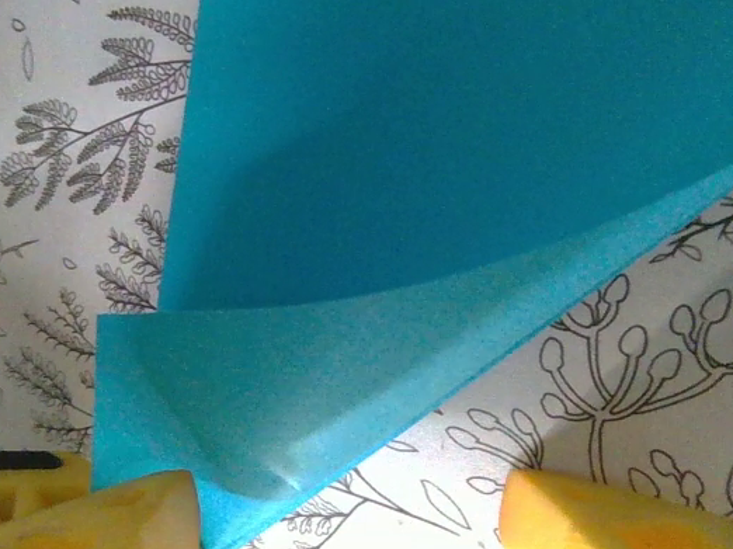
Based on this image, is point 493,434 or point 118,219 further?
point 118,219

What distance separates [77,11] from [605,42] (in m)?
0.09

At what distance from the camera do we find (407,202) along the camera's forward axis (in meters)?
0.08

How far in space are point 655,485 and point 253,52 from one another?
0.09 metres

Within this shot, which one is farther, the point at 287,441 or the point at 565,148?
the point at 287,441

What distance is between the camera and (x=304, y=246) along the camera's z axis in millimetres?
91

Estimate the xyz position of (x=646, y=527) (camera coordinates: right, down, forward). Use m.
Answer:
(0.036, 0.033, 0.071)

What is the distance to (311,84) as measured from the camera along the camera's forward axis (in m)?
0.09

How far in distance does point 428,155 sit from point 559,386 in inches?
1.59

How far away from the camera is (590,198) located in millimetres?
72

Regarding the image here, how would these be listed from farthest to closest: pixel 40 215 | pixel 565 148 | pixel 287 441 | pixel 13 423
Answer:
pixel 13 423
pixel 40 215
pixel 287 441
pixel 565 148

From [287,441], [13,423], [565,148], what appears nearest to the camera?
[565,148]

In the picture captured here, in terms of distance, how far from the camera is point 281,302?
0.10 m

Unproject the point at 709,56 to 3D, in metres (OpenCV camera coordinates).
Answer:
(0.041, -0.026, 0.066)

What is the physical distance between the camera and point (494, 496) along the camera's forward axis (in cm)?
9.4

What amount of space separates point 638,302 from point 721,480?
29 mm

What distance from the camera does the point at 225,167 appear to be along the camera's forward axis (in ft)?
0.31

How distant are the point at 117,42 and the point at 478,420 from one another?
95 millimetres

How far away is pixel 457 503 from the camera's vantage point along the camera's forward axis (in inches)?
3.82

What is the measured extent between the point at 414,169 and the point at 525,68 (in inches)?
0.78

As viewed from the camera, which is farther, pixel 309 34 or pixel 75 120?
pixel 75 120

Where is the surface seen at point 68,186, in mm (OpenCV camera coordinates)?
(-65, -19, 116)

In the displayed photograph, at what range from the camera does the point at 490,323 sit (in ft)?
0.26
